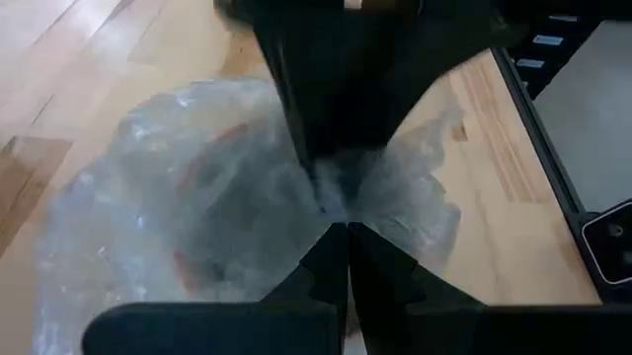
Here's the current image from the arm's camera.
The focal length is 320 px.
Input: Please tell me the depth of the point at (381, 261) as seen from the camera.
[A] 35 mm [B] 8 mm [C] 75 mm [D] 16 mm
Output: C
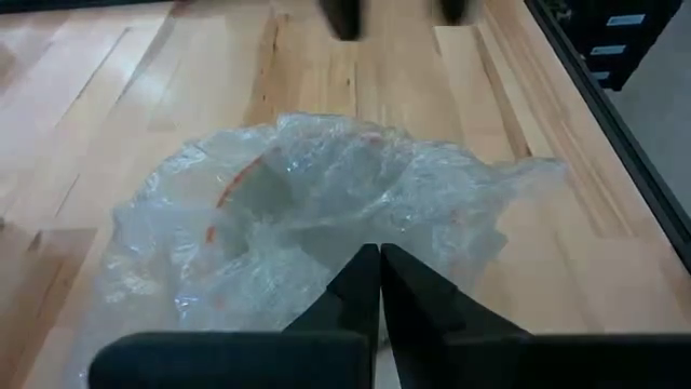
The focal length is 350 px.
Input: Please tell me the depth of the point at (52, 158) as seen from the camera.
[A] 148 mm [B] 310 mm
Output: B
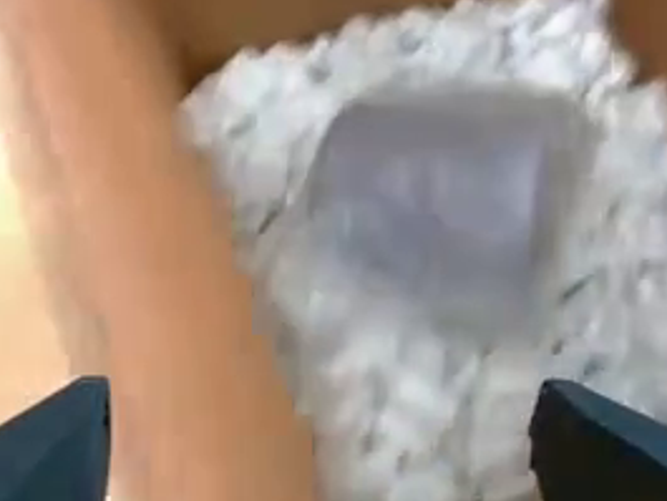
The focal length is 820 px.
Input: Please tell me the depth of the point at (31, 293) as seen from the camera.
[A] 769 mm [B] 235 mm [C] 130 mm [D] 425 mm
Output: D
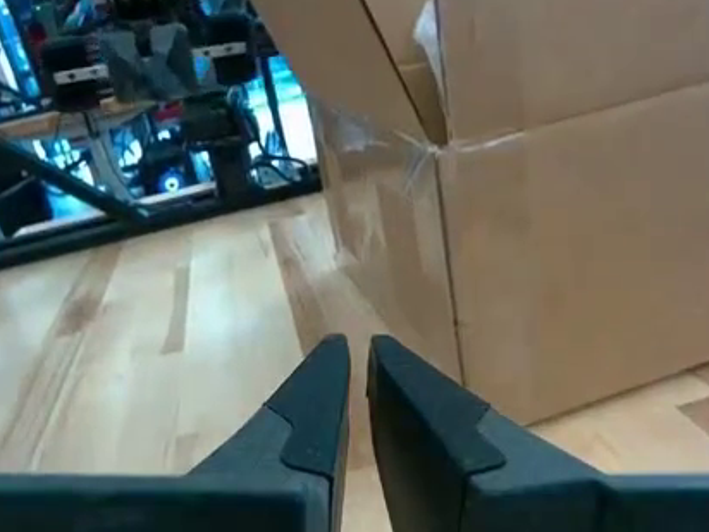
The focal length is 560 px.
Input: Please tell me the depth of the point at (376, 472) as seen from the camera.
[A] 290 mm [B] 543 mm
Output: A
